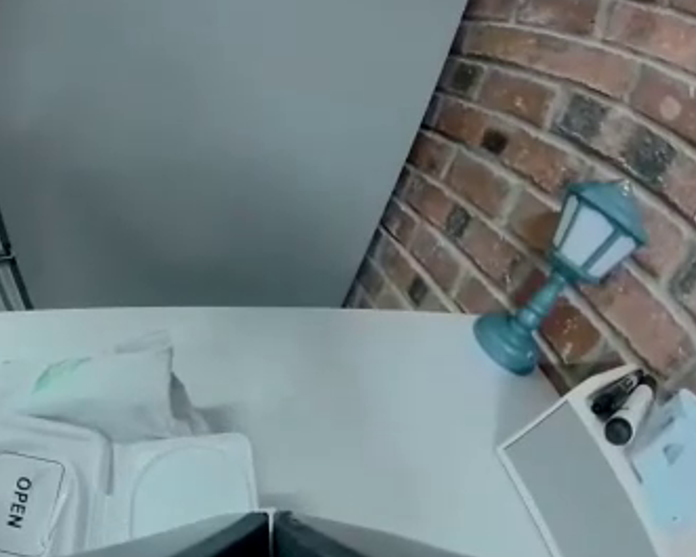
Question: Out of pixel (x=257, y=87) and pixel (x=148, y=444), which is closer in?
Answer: Pixel (x=148, y=444)

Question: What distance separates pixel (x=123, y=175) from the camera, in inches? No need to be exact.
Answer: 11 inches

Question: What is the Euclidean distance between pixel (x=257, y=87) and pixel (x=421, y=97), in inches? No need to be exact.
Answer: 8 inches

